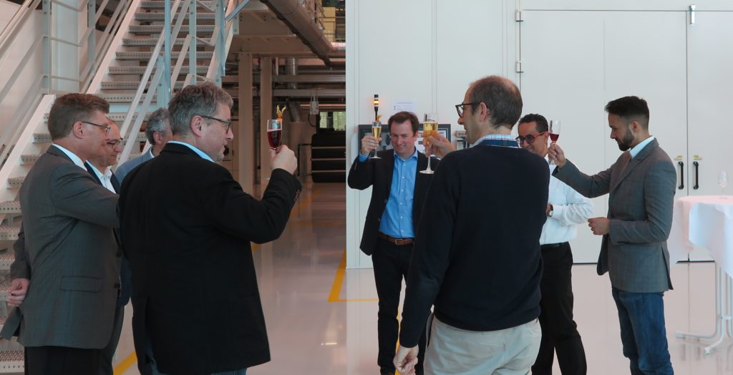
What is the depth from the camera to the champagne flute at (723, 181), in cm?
529.7
